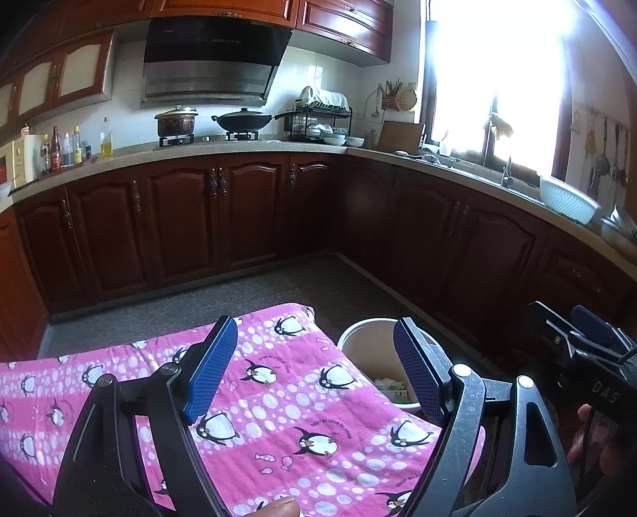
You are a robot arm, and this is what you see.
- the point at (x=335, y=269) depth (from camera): 1.7 metres
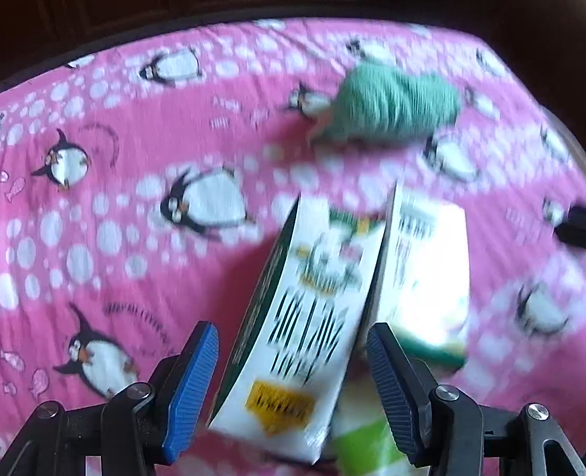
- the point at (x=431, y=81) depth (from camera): 0.2 metres
